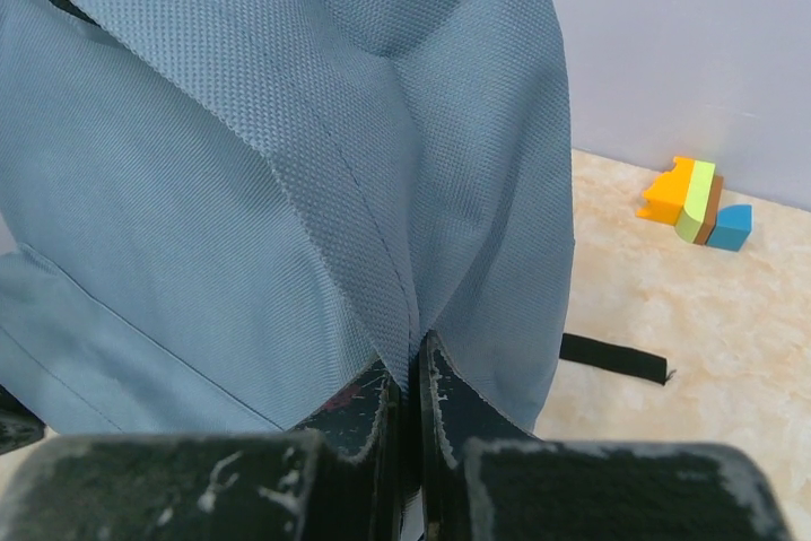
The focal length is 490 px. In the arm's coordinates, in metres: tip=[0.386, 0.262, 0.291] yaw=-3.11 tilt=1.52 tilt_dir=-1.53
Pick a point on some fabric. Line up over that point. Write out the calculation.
Fabric: pixel (295, 119)
Where the gripper would land: (414, 341)
Error right in the image ≈ -0.011 m
Error up in the image ≈ 0.001 m
Image right, in the arm's axes = (cos(yaw), sin(yaw)) = (cos(-3.11), sin(-3.11)) = (-1.000, -0.032)
Image up, in the arm's axes = (-sin(yaw), cos(yaw)) = (0.032, -1.000)
Move = error right · image right + error up · image up = -0.011 · (-1.000, -0.032) + 0.001 · (0.032, -1.000) = (0.011, -0.001) m
Target = tip + move = (0.386, 0.262) + (0.011, -0.001) = (0.397, 0.261) m
Distance to move = √(0.011² + (-0.001)²) = 0.011 m
Lined up already (within 0.02 m)? 0.011 < 0.02, so yes
